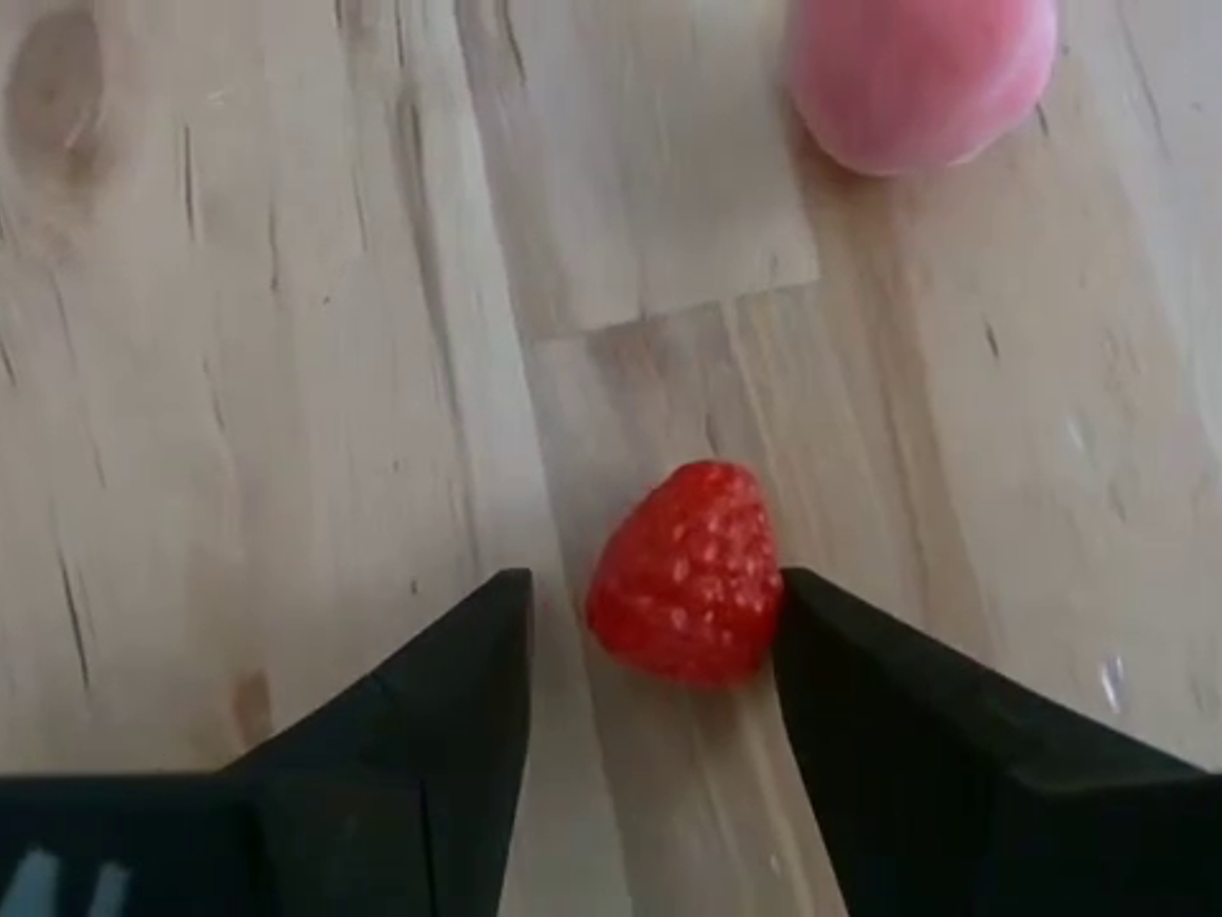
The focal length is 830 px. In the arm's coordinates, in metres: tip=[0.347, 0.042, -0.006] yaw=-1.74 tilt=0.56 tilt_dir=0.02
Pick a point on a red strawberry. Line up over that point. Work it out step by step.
Red strawberry: pixel (686, 594)
Going straight down, the gripper lands at: (662, 601)
Error right in the image ≈ 0.004 m
Error up in the image ≈ 0.001 m
Image right, in the arm's axes = (cos(yaw), sin(yaw)) = (cos(-1.74), sin(-1.74)) = (-0.168, -0.986)
Image up, in the arm's axes = (-sin(yaw), cos(yaw)) = (0.986, -0.168)
Move = error right · image right + error up · image up = 0.004 · (-0.168, -0.986) + 0.001 · (0.986, -0.168) = (0.000, -0.004) m
Goal = tip + move = (0.347, 0.042) + (0.000, -0.004) = (0.347, 0.038) m
Length of the move = √(0.000² + (-0.004)²) = 0.004 m
Already lined up (within 0.02 m)? 0.004 < 0.02, so yes
